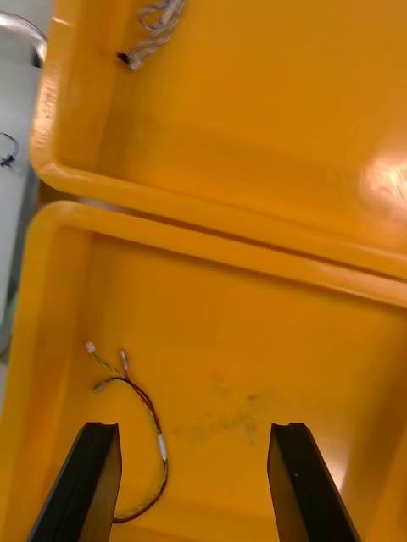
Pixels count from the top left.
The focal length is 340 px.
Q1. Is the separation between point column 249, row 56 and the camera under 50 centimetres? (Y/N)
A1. Y

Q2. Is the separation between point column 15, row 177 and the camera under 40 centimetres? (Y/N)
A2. Y

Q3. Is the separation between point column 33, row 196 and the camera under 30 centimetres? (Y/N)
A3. Y

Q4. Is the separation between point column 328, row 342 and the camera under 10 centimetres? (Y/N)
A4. N

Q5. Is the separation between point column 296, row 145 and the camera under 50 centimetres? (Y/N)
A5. Y

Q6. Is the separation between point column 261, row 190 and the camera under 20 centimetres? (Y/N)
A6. N

